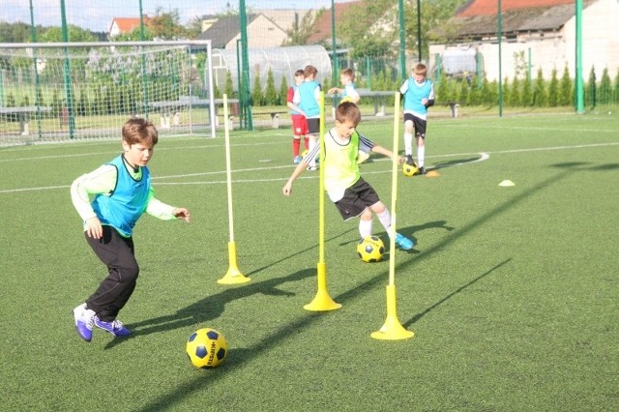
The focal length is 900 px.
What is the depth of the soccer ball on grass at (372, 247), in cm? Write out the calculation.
Edge pixels: (356, 249), (384, 249)
True span ≈ 24.7 cm
Apparent span = 384 - 356 = 28 px
Distance from the camera = focal length · true span / apparent span = 900 · 24.7 / 28 = 793.9 cm
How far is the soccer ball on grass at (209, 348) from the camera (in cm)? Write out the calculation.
Edge pixels: (185, 348), (227, 348)
True span ≈ 23.4 cm
Apparent span = 227 - 185 = 42 px
Distance from the camera = focal length · true span / apparent span = 900 · 23.4 / 42 = 501.4 cm
